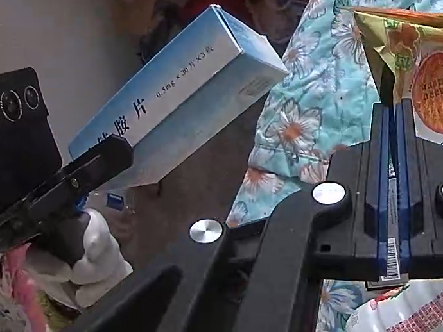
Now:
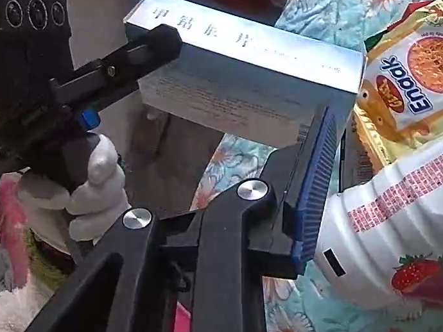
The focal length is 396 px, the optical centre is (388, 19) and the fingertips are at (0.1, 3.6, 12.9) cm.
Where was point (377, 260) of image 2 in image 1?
out of view
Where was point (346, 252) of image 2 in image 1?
out of view
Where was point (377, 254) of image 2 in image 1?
out of view
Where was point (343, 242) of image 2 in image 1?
out of view
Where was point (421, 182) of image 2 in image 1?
out of view
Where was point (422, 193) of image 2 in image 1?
out of view
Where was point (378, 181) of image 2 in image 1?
[410, 295]
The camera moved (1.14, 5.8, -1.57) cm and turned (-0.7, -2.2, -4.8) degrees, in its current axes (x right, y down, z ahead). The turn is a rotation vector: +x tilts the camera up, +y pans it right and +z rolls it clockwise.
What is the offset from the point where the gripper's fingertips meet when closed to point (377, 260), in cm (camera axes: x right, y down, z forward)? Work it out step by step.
Same point in image 1: out of view, so can't triangulate
Depth ≈ 15.0 cm
Right of the camera ≈ -0.5 cm
Down from the camera ≈ 10.5 cm
From the fingertips = (right, down, depth) − fingertips = (-0.5, 10.5, 15.0) − (0.1, 3.6, 12.9) = (-0.6, 6.9, 2.1) cm
Is that point where the fingertips would close? no
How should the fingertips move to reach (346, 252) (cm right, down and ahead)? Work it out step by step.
Same point in image 1: out of view, so can't triangulate
Depth ≈ 15.1 cm
Right of the camera ≈ -1.9 cm
Down from the camera ≈ 10.2 cm
From the fingertips = (right, down, depth) − fingertips = (-1.9, 10.2, 15.1) − (0.1, 3.6, 12.9) = (-2.0, 6.6, 2.2) cm
Is that point where the fingertips would close? no
